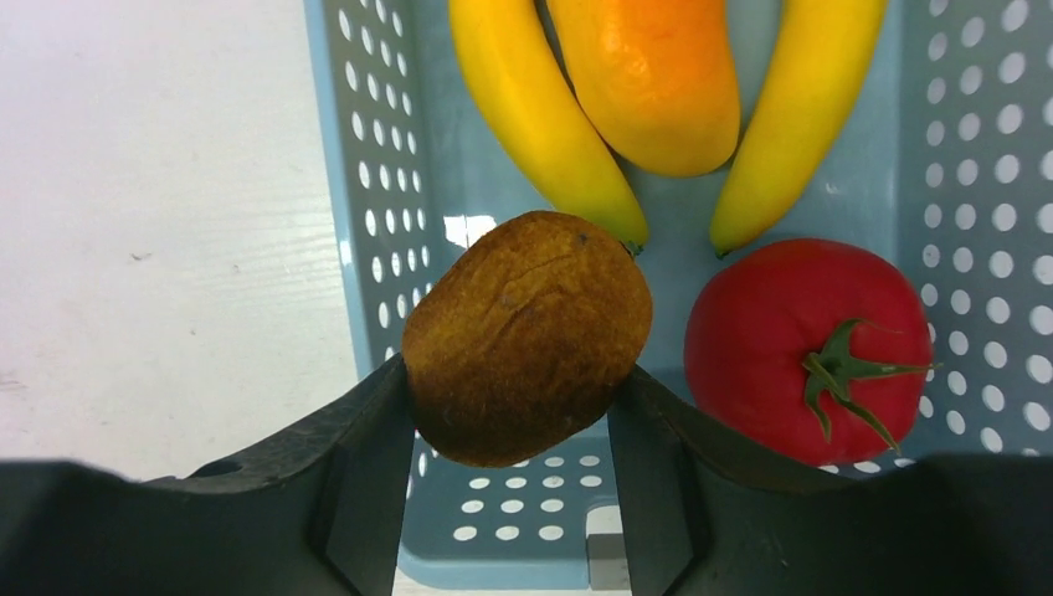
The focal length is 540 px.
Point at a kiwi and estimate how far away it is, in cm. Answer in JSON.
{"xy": [528, 335], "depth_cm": 11.4}
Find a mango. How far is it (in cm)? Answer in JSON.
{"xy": [652, 75], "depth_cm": 17.6}
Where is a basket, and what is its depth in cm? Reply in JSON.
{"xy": [373, 186], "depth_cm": 17.6}
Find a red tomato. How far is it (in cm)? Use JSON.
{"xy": [807, 348], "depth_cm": 16.9}
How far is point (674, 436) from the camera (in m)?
0.086
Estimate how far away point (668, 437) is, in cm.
8.6
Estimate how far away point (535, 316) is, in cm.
11.4
